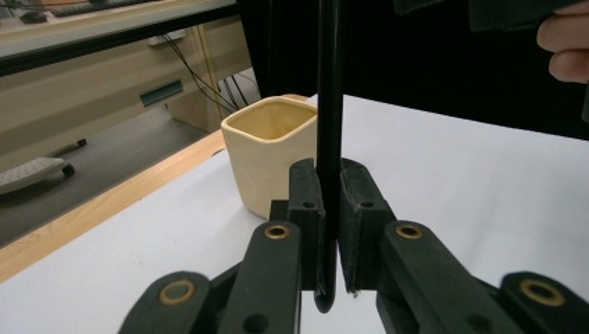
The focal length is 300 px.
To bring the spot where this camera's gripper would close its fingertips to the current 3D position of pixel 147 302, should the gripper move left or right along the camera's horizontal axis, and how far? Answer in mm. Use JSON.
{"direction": "left", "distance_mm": 35}

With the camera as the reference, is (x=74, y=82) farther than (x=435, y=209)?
Yes

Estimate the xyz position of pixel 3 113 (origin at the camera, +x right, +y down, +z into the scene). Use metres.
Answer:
(-1.001, -0.183, 1.028)

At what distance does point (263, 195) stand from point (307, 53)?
108.8 centimetres

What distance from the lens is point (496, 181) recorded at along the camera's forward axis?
34.1cm

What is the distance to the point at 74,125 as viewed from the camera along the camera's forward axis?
3.930ft

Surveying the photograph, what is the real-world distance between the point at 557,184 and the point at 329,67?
37.5cm

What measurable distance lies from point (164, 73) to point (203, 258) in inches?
51.19

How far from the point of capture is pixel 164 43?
4.337 feet

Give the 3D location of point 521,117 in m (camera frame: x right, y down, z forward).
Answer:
(0.585, -0.128, 0.773)

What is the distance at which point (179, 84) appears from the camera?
145.3 cm

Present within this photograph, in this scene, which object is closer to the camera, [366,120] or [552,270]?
[552,270]

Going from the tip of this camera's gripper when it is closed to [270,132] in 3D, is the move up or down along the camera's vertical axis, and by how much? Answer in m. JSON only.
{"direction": "up", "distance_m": 0.046}

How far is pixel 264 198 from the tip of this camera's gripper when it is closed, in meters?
0.190

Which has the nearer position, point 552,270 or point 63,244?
point 552,270

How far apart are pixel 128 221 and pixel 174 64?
4.030 feet

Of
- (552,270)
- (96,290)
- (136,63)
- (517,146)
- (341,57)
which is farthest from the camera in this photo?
(136,63)

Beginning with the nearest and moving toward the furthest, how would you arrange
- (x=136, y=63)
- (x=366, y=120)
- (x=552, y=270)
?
(x=552, y=270)
(x=366, y=120)
(x=136, y=63)

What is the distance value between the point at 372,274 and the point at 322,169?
3.0cm

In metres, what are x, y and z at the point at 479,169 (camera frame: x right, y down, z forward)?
(0.223, 0.003, 0.363)

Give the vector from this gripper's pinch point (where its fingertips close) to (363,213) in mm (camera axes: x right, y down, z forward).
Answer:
(6, 3, -44)

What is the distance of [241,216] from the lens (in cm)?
34.1

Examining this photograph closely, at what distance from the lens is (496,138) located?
0.410m

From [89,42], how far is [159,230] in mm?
846

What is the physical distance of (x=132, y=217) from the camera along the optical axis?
1.172 ft

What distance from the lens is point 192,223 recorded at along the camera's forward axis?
0.339 meters

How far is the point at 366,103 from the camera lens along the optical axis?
542 mm
